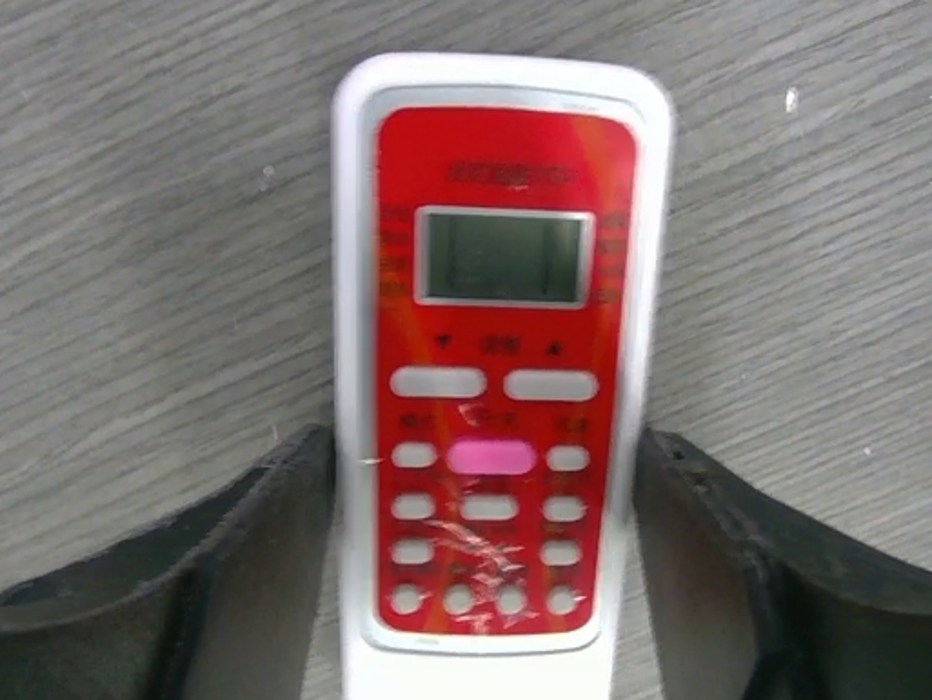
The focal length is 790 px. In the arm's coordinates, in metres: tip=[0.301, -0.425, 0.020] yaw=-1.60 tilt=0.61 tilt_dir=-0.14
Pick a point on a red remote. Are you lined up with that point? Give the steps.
Red remote: at (498, 239)
Spot straight below the gripper: (493, 446)
Gap right in the image ≈ 0.000 m
Gap up in the image ≈ 0.042 m
Image right, in the arm's axes = (cos(yaw), sin(yaw)) = (cos(-1.60), sin(-1.60)) = (-0.029, -1.000)
Image up, in the arm's axes = (-sin(yaw), cos(yaw)) = (1.000, -0.029)
Move = gap right × image right + gap up × image up = 0.000 × (-0.029, -1.000) + 0.042 × (1.000, -0.029) = (0.042, -0.001) m
Goal = tip + move = (0.301, -0.425) + (0.042, -0.001) = (0.343, -0.426) m
Distance to move = √(0.042² + (-0.001)²) = 0.042 m
Lined up (within 0.02 m)? 0.042 ≥ 0.02, so no
